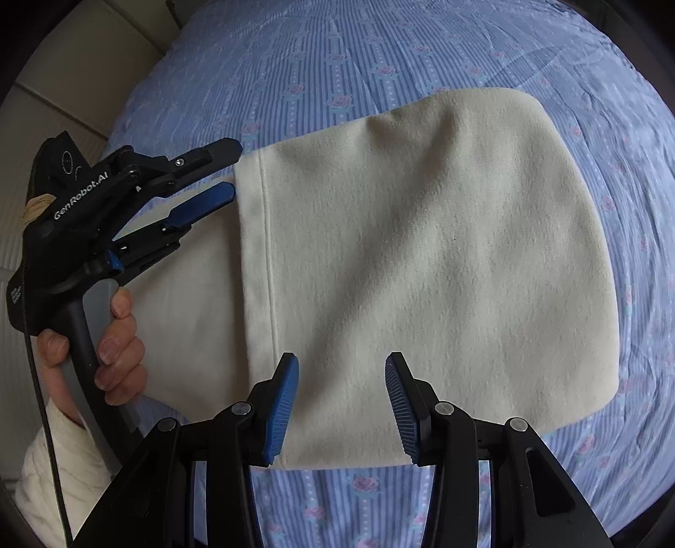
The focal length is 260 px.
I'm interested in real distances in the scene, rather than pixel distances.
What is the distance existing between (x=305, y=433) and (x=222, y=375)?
0.077 meters

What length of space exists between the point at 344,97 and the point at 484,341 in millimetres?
236

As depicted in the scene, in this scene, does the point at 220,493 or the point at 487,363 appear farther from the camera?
the point at 487,363

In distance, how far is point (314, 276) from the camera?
172 mm

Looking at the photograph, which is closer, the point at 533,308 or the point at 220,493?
the point at 220,493

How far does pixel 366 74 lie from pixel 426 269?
21.1cm

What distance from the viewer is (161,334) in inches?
7.67

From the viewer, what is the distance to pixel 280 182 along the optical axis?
0.184 m

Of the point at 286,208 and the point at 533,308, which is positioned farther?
the point at 286,208

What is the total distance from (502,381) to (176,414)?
28.1 cm

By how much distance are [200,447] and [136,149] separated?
0.476 meters

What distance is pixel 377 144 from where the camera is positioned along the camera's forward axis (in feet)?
0.571

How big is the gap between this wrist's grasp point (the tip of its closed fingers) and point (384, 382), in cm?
4.0

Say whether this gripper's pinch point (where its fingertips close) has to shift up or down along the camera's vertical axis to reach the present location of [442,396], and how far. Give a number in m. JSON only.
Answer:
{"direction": "down", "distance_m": 0.031}

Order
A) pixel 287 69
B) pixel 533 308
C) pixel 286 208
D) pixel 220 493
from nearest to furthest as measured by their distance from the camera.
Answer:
pixel 220 493 < pixel 533 308 < pixel 286 208 < pixel 287 69

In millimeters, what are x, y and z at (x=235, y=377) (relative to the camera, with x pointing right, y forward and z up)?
(-77, 175, -67)

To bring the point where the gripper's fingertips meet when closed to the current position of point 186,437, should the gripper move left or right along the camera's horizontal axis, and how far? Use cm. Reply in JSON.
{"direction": "left", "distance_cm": 4.6}

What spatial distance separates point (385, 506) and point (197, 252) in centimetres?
26.0

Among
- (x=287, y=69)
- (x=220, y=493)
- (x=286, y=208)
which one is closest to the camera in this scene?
(x=220, y=493)

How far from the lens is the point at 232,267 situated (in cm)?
18.9

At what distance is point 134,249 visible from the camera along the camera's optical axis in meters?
0.130

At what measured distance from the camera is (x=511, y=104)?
0.488 feet

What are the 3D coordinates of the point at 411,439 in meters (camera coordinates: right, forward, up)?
(0.023, 0.068, -0.047)

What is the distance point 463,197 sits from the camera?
0.154 meters

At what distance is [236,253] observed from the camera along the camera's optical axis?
19.0cm

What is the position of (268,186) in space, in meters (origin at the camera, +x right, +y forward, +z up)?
(-0.054, 0.183, 0.077)

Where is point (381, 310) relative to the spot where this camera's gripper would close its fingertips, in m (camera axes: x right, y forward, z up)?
(0.025, 0.028, 0.022)
